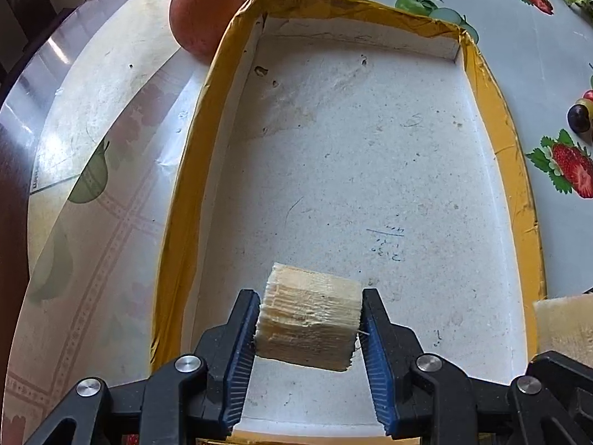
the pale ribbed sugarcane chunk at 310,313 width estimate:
29 millimetres
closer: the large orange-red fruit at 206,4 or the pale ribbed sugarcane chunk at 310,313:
The pale ribbed sugarcane chunk
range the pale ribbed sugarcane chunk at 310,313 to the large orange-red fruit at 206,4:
243 millimetres
